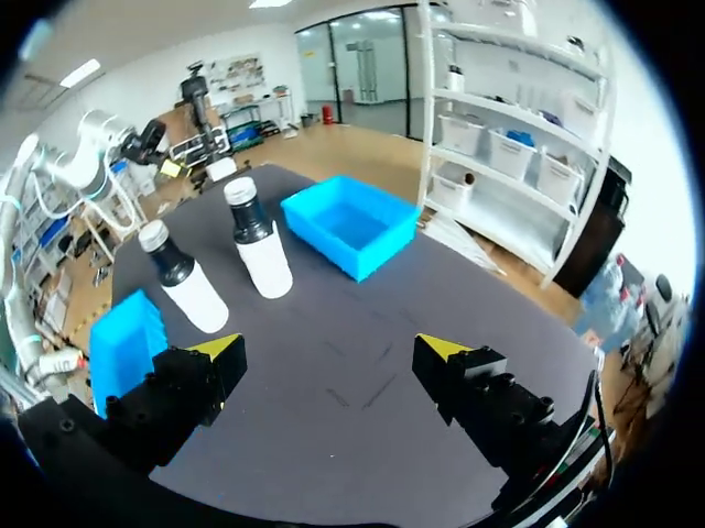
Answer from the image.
Please verify whether the lens is less than 5.1 in from the spot at pixel (303, 410). Return a boolean. -> false
Can you tell me whether the spot at pixel (387, 265) or the spot at pixel (485, 217) is closer to the camera? -> It looks like the spot at pixel (387, 265) is nearer.
Of the two, the spot at pixel (218, 433) and the spot at pixel (312, 86), which one is farther back? -> The more distant is the spot at pixel (312, 86).
The spot at pixel (241, 105) — depth? A rough figure will do. -> Approximately 135 in.
What's the z-distance of the spot at pixel (151, 338) from the camera? A rough figure will do. -> The camera is 10 in from the spot at pixel (151, 338).
